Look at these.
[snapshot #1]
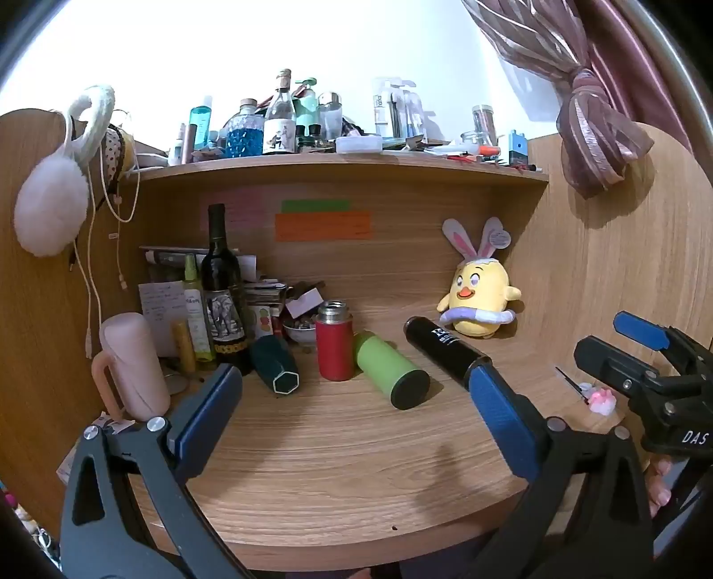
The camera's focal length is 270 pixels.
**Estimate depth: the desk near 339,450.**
29.0 cm

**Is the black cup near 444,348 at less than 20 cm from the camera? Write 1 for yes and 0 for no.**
0

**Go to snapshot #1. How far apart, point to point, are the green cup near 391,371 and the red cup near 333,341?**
10.2 cm

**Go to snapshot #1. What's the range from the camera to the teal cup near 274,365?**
39.0 cm

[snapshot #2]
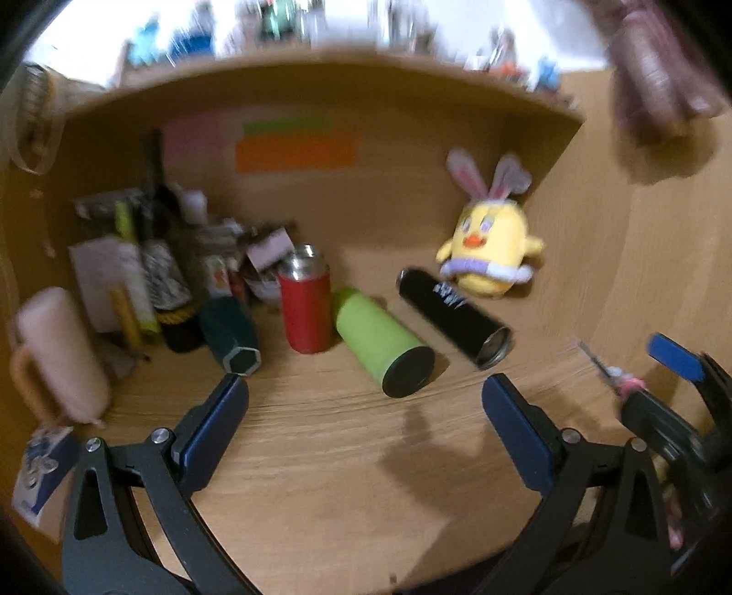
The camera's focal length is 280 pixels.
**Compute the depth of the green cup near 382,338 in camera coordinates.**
28.8 cm

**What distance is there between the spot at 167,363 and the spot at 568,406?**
51.9 cm

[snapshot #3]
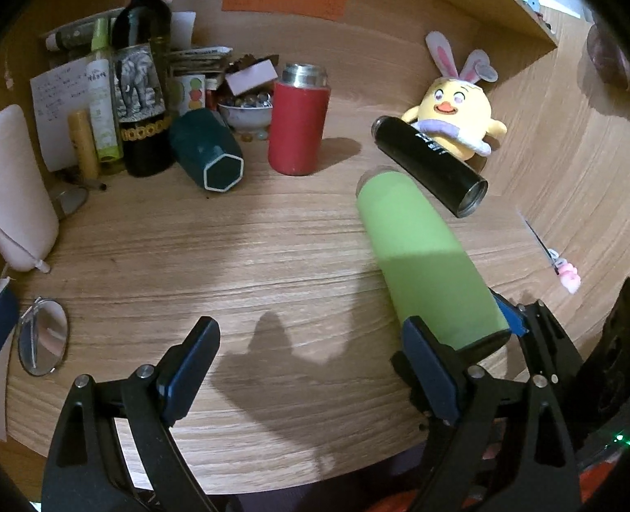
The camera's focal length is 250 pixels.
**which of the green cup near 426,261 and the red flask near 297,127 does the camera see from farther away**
the red flask

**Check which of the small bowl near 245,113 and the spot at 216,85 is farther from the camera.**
the small bowl near 245,113

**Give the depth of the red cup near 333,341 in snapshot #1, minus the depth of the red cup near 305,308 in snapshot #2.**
10.2 cm

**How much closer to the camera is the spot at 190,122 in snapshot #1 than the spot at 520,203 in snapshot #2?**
10.7 cm

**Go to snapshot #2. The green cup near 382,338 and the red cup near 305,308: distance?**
9.5 cm

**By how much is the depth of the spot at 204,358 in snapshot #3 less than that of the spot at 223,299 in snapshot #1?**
30.5 cm

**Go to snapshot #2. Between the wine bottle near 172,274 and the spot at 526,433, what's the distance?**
36.1 cm

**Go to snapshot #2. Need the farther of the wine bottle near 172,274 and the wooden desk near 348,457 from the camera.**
the wine bottle

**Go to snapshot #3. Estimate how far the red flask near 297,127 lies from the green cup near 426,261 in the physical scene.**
18.7 cm

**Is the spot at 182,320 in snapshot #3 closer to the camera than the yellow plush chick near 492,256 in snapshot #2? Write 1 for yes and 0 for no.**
1

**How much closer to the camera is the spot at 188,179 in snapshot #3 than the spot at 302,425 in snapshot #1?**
8.2 cm

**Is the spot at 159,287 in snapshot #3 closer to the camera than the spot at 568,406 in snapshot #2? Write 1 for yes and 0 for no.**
1

